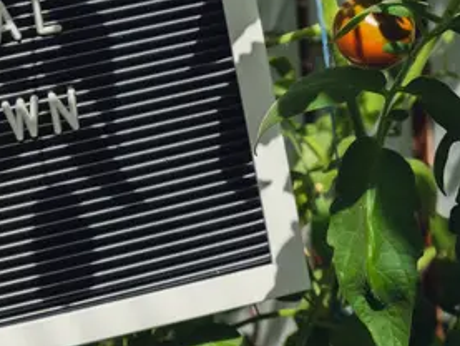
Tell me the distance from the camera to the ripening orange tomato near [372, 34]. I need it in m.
1.087 meters
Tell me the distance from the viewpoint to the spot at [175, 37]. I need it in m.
1.065 meters
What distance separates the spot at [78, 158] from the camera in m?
1.050 meters
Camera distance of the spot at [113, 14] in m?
1.055 meters
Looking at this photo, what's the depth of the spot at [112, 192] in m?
1.056 meters
